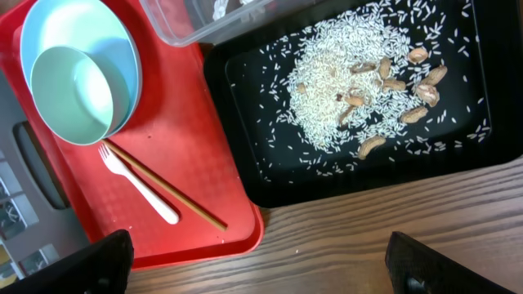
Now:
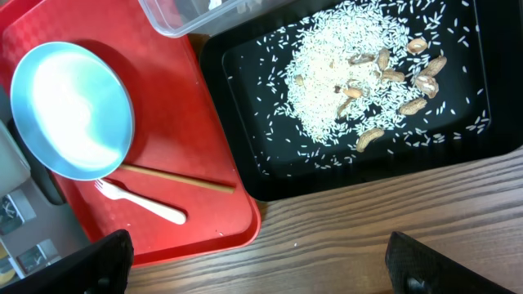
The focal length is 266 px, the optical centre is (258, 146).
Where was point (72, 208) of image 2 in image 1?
[75, 211]
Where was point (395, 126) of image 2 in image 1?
[396, 134]
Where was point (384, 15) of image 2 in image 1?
[385, 25]
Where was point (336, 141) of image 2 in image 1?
[337, 149]
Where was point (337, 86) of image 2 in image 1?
[338, 95]
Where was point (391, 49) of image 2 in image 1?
[392, 58]
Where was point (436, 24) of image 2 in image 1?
[437, 34]
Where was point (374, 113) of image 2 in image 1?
[376, 121]
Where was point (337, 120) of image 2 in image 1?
[338, 128]
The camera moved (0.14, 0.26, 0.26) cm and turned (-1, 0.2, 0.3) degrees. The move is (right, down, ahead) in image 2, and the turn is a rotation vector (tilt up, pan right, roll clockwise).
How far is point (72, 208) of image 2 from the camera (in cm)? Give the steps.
Same point in image 1: (75, 211)
Lens distortion: small
Corrected for the turn = (75, 211) rotated by (1, -0.2, -0.3) degrees = (75, 207)
Parallax in x = 75 − 72 = 3 px, too small to triangulate
Depth by eye ≈ 42.4 cm
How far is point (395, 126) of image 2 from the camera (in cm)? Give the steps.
Same point in image 1: (396, 134)
Lens distortion: small
Corrected for the turn = (396, 134) rotated by (1, -0.2, -0.3) degrees = (395, 129)
Parallax in y = 129 − 126 = 3 px, too small to triangulate
Depth by eye ≈ 28.0 cm
